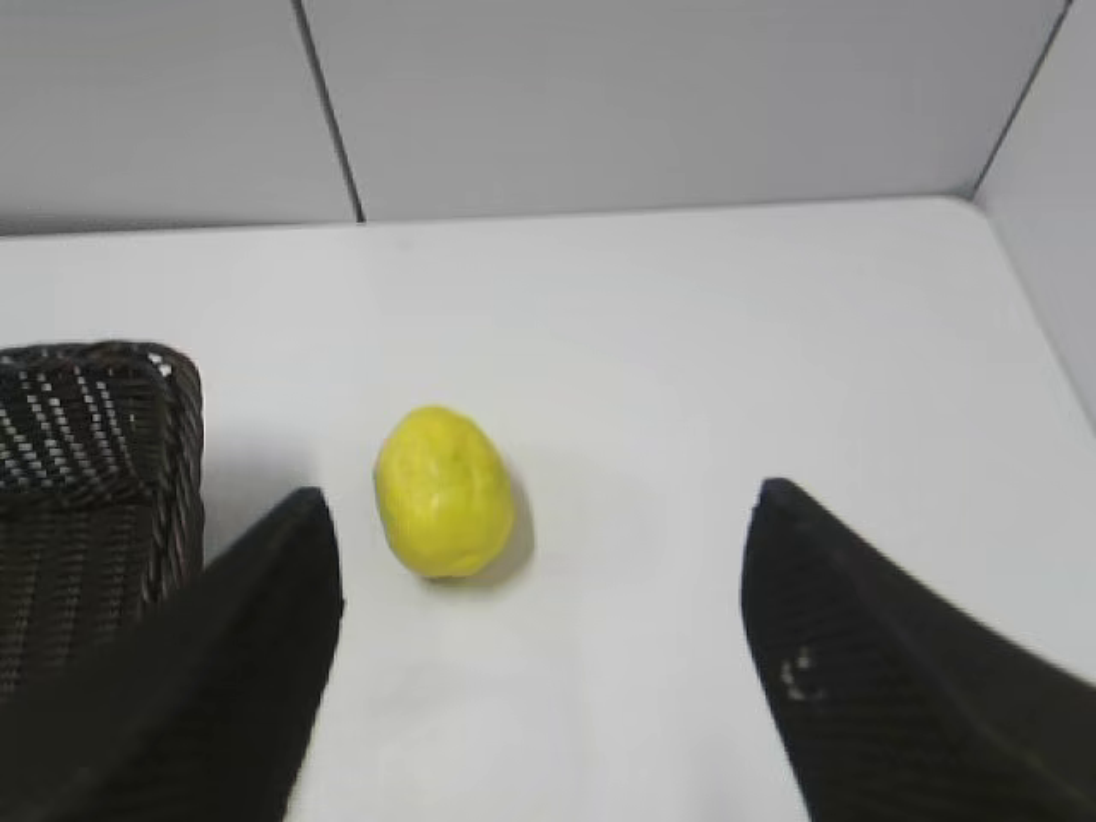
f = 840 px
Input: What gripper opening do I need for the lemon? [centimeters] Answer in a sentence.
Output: I'd estimate 5.9 centimetres.
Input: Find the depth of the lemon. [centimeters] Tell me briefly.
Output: Around 35.7 centimetres.
